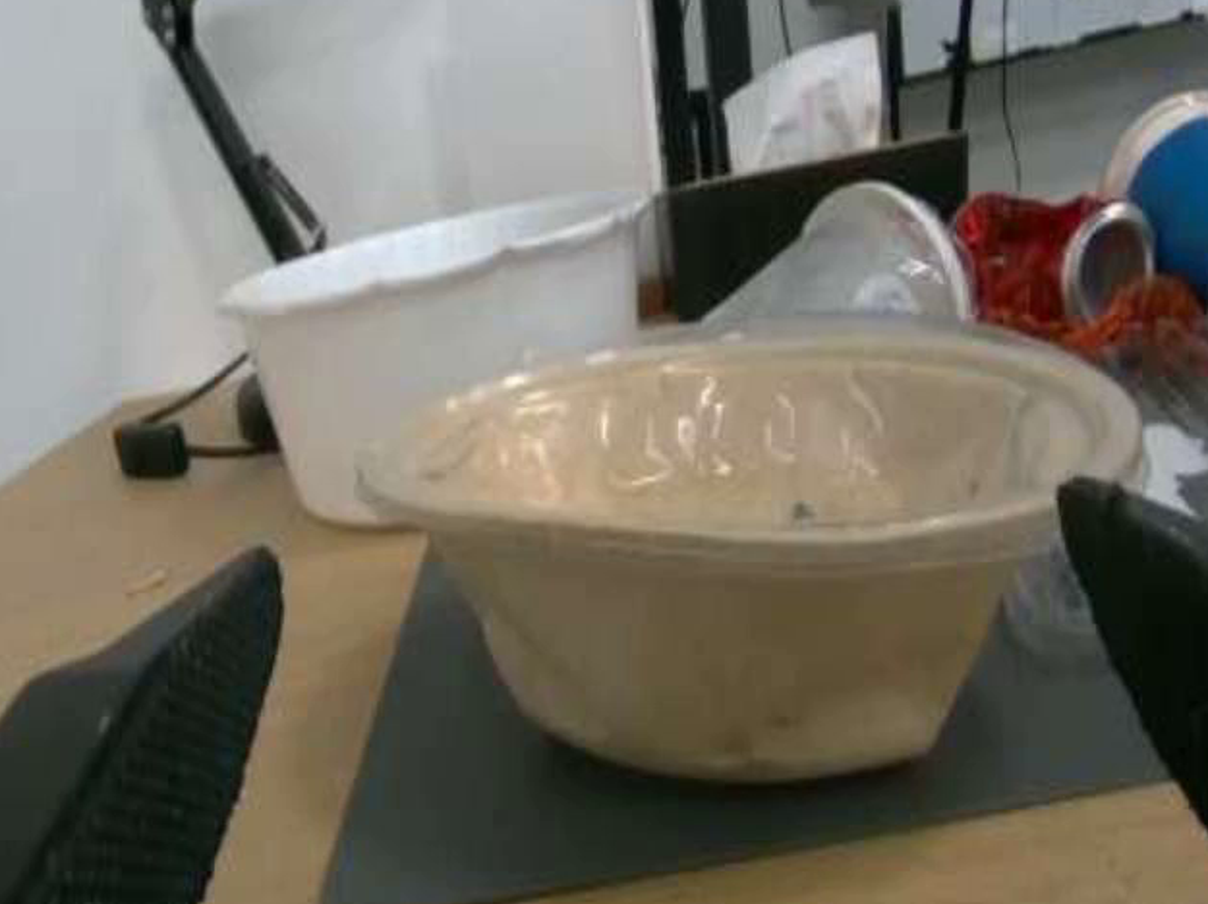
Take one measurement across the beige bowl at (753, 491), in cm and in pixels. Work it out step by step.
Actual size ≈ 12.5 cm
Edge pixels: (739, 332), (780, 781)
Size in the image = √((780 - 739)² + (781 - 332)²) = 451 px
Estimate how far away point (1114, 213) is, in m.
0.47
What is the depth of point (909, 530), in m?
0.17
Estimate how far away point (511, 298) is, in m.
0.41
